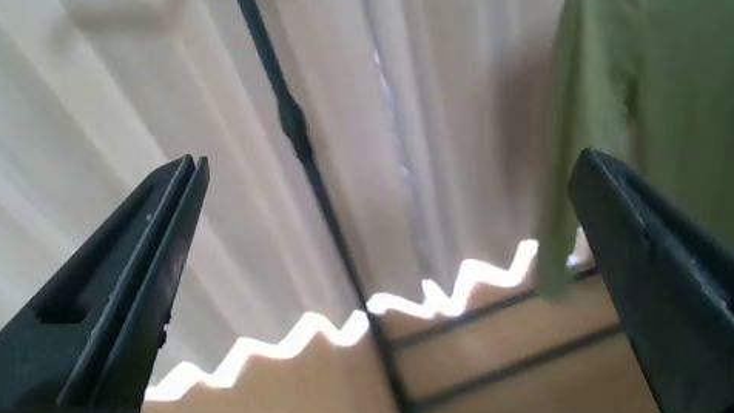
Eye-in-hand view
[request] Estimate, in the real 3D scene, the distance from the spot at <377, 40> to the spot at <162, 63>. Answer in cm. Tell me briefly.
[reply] About 32.9 centimetres.
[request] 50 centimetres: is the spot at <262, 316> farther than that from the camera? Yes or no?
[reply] yes
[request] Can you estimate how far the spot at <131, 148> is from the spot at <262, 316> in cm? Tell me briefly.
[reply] They're about 58.0 centimetres apart.
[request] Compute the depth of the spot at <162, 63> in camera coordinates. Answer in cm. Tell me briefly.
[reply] I'd estimate 75.5 centimetres.
